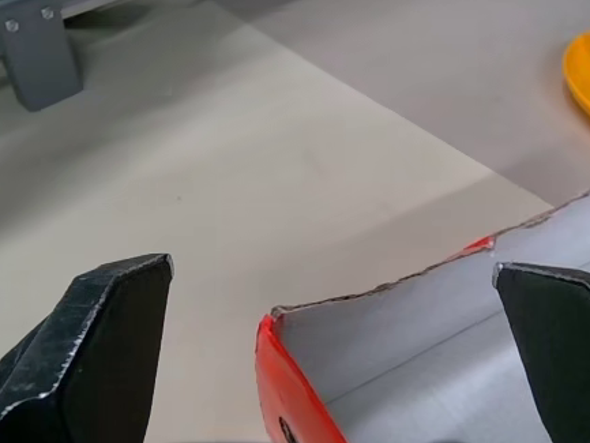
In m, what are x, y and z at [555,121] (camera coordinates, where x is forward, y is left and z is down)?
(0.374, -0.181, -0.069)

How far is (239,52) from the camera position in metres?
0.428

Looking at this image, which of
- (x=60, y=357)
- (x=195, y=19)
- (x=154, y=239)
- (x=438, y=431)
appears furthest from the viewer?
(x=195, y=19)

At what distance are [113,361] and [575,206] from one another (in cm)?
19.8

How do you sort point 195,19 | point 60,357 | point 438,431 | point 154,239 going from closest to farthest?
point 60,357
point 438,431
point 154,239
point 195,19

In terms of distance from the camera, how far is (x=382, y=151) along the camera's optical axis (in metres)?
0.344

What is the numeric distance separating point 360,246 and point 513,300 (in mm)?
184

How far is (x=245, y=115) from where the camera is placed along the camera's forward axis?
368 mm

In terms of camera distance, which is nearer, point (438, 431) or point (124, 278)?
point (124, 278)

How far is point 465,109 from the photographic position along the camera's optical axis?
0.383 m

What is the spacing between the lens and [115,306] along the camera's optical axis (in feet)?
0.239

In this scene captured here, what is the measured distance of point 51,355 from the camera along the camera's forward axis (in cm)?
6.2

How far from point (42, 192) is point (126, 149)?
57mm

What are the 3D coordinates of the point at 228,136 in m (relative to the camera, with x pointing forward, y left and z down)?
(0.350, 0.043, -0.054)

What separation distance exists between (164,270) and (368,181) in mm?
236

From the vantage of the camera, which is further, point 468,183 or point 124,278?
point 468,183

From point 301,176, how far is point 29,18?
206 mm

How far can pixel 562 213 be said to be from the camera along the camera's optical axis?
21.1 centimetres

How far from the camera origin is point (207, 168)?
1.070 ft

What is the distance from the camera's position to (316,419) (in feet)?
0.405

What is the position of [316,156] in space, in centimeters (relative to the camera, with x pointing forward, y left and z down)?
(33.8, -1.3, -4.1)

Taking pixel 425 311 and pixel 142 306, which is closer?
pixel 142 306

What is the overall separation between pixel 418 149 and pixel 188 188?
0.484 ft
